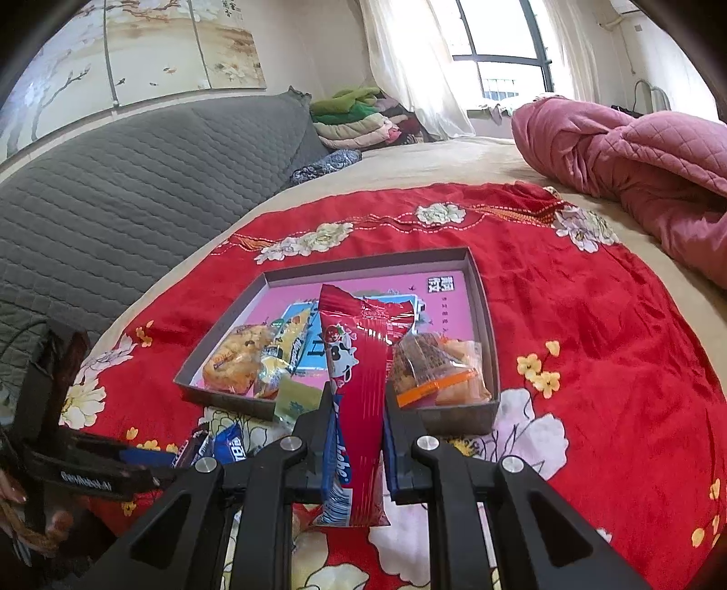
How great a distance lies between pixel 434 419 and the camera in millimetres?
166

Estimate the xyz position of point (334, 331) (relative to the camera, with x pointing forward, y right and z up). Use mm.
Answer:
(106, -10, -6)

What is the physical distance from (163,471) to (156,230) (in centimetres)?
77.1

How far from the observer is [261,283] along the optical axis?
0.400 m

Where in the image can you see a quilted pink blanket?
(636, 154)

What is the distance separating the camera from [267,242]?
584mm

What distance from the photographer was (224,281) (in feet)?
1.579

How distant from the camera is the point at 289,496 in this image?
6.5 cm

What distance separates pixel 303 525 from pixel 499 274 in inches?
12.38

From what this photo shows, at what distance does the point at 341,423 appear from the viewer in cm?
9.4

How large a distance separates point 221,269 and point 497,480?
1.922ft

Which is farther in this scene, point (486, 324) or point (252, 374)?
point (252, 374)

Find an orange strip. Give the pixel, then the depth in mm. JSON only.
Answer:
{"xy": [435, 386], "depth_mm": 160}

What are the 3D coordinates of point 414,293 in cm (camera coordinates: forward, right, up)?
(31.6, 6.2, 2.7)

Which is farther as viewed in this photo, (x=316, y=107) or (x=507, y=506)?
(x=316, y=107)

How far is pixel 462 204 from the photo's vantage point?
492mm

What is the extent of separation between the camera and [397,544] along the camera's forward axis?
0.121 metres

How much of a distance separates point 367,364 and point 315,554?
133 mm

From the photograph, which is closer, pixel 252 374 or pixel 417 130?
pixel 252 374
